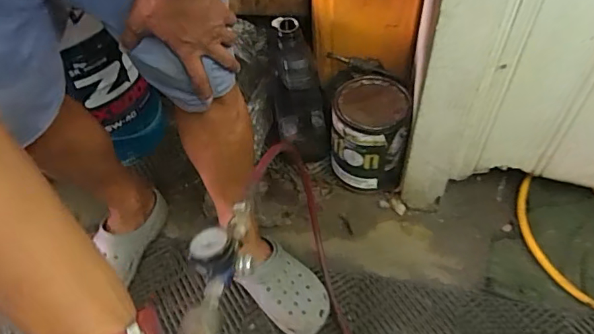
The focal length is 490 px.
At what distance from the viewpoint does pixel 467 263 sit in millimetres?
998

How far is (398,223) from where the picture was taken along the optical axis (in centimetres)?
106.2

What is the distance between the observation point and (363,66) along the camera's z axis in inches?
42.47

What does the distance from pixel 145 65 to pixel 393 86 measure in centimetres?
53.7

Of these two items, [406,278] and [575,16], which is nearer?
[575,16]

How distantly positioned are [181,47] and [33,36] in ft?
0.595

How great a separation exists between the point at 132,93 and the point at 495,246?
836 mm

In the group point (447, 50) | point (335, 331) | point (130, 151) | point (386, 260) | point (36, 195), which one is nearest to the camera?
point (36, 195)

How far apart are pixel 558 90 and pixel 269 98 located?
0.656 meters

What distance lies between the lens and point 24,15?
575 millimetres

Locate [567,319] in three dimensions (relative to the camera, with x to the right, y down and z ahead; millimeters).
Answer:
(509, 287, 915)

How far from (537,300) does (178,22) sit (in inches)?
32.26

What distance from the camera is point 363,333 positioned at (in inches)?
36.21

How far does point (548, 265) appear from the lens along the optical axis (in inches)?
38.37

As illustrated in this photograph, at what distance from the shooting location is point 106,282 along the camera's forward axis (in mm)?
319

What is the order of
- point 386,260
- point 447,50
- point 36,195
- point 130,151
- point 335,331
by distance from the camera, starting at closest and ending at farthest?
point 36,195
point 447,50
point 335,331
point 386,260
point 130,151

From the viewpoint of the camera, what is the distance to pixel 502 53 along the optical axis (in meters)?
0.751

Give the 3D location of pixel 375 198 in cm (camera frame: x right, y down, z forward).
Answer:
(17.8, 7.1, 110.4)

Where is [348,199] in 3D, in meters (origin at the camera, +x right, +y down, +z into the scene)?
(0.117, 0.073, 1.115)

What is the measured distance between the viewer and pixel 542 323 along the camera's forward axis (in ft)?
2.981

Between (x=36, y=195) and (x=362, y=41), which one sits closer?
(x=36, y=195)

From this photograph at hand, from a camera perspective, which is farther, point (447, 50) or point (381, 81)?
point (381, 81)

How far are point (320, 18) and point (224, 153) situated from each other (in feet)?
1.468
